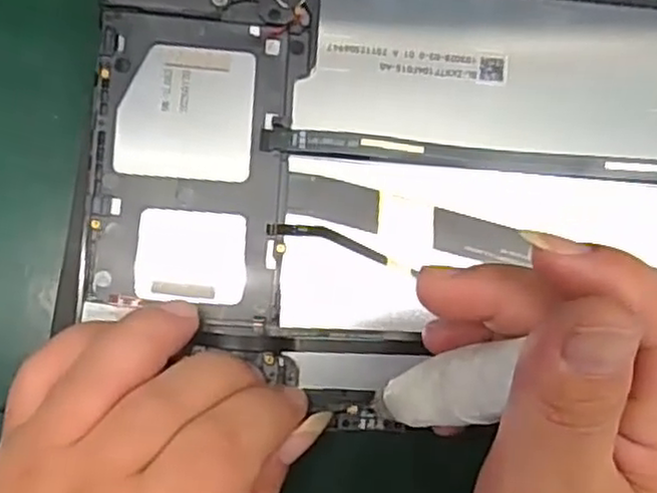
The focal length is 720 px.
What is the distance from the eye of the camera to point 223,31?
0.233 meters

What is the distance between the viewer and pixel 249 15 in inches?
9.16

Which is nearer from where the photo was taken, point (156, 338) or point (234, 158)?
point (156, 338)

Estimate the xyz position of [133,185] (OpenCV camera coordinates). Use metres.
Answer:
(-0.059, -0.018, 0.227)

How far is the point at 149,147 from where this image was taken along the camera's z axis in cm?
22.8

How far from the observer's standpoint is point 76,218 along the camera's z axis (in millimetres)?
230

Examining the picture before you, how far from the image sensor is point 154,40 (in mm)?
232

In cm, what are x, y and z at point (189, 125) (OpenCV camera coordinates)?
(-4.3, -3.7, 23.0)

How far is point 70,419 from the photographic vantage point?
18.5cm

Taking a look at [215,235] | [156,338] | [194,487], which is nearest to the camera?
[194,487]

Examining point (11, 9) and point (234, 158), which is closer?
point (234, 158)

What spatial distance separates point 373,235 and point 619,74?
3.88 inches

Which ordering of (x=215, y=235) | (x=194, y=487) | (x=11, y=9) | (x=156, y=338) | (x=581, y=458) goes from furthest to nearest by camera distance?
(x=11, y=9)
(x=215, y=235)
(x=156, y=338)
(x=194, y=487)
(x=581, y=458)

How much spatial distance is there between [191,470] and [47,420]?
4.1 centimetres

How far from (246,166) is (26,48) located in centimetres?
9.1

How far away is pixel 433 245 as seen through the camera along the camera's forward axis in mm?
229

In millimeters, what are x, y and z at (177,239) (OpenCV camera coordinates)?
(-46, -2, 226)

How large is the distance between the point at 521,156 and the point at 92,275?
13.9 centimetres

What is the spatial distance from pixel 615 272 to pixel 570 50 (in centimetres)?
11.4

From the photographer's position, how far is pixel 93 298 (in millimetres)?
222

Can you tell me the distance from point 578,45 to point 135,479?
0.190m

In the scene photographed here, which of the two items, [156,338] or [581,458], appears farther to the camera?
[156,338]

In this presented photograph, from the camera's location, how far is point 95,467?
0.178 metres
